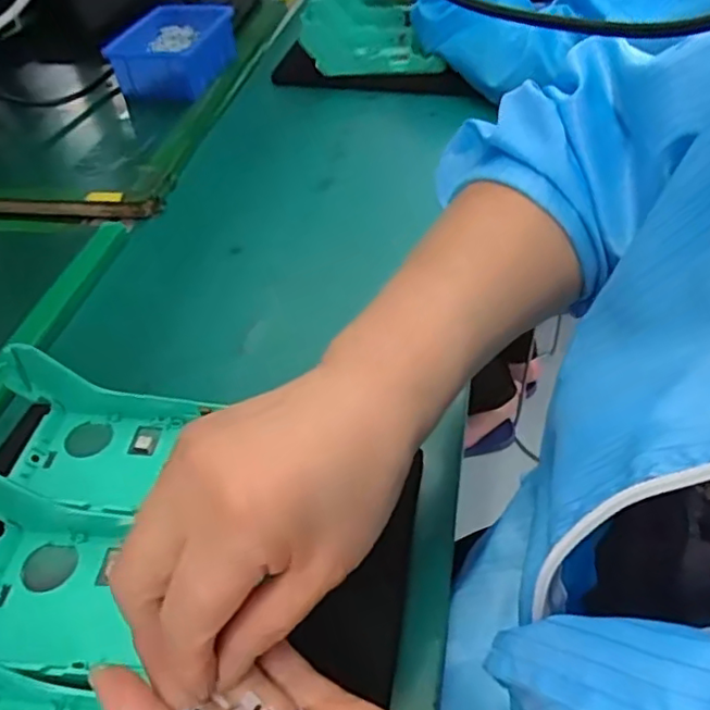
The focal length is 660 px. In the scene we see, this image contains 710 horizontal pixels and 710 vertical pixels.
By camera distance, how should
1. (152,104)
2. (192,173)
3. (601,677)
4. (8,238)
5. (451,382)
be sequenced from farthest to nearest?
(152,104)
(192,173)
(8,238)
(451,382)
(601,677)

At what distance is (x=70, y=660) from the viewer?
296mm

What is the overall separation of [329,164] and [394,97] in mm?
133

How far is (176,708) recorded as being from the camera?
0.232 metres

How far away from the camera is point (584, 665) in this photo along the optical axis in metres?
0.140

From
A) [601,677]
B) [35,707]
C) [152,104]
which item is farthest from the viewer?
[152,104]

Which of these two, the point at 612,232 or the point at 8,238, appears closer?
the point at 612,232

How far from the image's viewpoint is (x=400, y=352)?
24.8cm

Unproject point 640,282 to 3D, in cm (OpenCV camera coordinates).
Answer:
(10.7, -2.7, 24.2)

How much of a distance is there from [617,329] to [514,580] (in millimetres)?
152

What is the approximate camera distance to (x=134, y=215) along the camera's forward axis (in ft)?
1.876

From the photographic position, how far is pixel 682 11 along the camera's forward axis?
0.610 m

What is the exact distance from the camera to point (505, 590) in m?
0.333

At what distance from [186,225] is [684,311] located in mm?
468

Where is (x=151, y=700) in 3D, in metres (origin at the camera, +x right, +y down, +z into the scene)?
(-0.071, 0.122, 0.234)

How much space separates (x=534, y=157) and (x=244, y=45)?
60.7 cm

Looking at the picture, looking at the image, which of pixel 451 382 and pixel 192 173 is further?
pixel 192 173

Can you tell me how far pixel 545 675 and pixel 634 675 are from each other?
0.083 ft

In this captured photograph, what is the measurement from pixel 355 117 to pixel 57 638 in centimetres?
55.0

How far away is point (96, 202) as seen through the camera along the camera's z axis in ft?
1.870

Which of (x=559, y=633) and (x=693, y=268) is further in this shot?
(x=693, y=268)

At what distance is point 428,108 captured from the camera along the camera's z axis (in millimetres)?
694

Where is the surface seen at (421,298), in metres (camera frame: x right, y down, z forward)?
(0.027, -0.023, 0.268)
